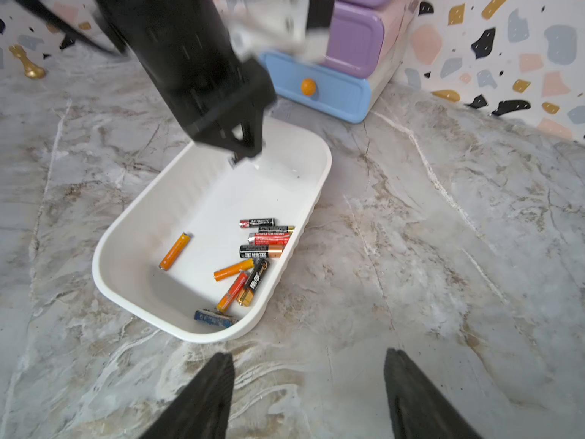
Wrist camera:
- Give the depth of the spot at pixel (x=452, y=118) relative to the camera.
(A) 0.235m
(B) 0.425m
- (B)
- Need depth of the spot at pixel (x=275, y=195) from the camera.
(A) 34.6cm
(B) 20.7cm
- (A)
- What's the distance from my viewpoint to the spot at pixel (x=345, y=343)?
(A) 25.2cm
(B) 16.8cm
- (A)
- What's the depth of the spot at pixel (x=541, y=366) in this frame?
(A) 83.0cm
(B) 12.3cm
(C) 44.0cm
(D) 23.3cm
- (D)
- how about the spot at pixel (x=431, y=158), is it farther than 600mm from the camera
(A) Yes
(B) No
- (B)
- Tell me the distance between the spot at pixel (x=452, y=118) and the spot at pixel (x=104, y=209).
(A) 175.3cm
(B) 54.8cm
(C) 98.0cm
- (B)
